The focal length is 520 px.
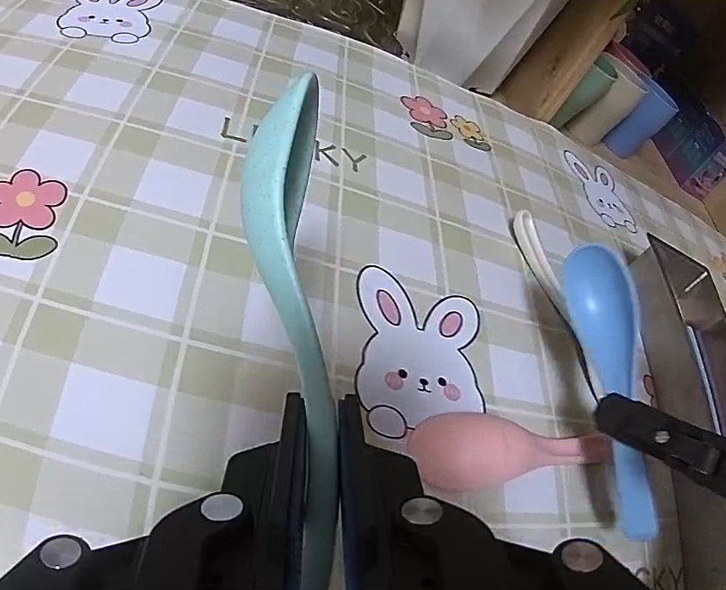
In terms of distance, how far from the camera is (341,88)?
367 mm

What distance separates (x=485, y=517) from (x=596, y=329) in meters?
0.112

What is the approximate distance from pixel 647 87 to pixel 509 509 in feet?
1.783

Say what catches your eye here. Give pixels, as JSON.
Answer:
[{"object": "green spoon", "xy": [283, 235]}]

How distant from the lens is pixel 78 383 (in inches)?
6.91

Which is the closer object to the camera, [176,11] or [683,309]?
[176,11]

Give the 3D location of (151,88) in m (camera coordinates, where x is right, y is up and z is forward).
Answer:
(-0.127, 0.126, 0.283)

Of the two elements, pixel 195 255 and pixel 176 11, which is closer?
pixel 195 255

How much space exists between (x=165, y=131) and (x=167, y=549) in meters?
0.253

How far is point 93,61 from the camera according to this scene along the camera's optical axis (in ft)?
0.909

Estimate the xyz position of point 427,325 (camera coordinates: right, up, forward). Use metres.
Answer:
(0.033, -0.016, 0.269)

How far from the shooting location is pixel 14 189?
8.11 inches

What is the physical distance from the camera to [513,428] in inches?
9.57

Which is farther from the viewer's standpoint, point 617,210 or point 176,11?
point 617,210

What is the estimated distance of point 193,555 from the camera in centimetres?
6.6

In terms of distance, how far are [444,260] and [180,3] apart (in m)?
0.292

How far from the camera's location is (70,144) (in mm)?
234

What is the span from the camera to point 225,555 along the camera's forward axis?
7.3 centimetres
